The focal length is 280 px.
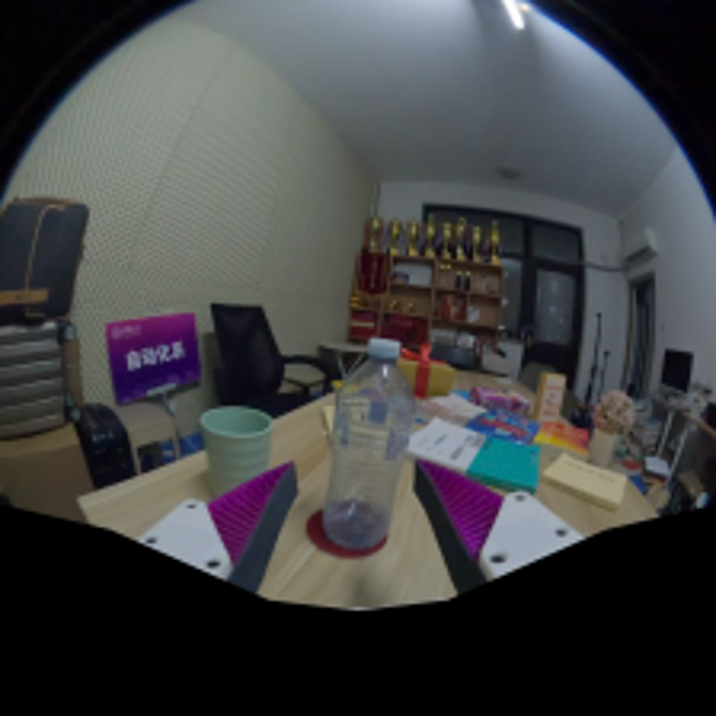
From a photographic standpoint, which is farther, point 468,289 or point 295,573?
point 468,289

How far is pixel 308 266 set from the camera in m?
2.48

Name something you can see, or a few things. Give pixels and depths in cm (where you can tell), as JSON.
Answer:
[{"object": "clear plastic water bottle", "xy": [369, 449]}, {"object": "round red coaster", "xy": [321, 535], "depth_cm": 26.0}, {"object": "pale green cup", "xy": [234, 445], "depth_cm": 25.1}, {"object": "light wooden table", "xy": [161, 506], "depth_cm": 23.6}, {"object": "purple sign", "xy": [151, 353], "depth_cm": 118.8}]

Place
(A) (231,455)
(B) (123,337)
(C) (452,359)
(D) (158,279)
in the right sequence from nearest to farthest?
1. (A) (231,455)
2. (B) (123,337)
3. (D) (158,279)
4. (C) (452,359)

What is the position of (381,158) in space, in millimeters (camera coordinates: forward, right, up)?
(2838, 277, 2480)

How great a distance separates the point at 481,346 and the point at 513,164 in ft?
7.51

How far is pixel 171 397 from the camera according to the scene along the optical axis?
137.6 centimetres

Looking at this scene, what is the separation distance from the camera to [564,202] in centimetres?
260.3

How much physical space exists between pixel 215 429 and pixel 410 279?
129.07 inches

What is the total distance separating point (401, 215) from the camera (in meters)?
3.43

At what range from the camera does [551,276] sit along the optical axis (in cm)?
284.2

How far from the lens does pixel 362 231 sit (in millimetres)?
3361

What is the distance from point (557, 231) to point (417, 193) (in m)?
2.04

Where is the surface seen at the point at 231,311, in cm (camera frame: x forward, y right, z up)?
(150.4, -75.0, 26.3)

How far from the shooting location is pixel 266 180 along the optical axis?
5.629 feet

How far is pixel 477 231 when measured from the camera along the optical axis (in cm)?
295.3

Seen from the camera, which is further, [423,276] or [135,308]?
[423,276]

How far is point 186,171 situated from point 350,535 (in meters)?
1.80
